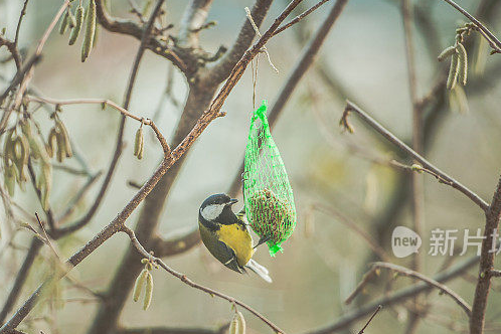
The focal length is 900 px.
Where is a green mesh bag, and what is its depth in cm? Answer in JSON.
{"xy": [266, 185], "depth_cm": 105.3}
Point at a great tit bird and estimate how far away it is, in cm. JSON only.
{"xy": [227, 235], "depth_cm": 100.8}
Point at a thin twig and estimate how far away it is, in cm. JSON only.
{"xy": [258, 316], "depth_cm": 99.4}
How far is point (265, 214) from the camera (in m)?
1.00
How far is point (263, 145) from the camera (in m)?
1.03
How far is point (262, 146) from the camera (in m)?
1.04
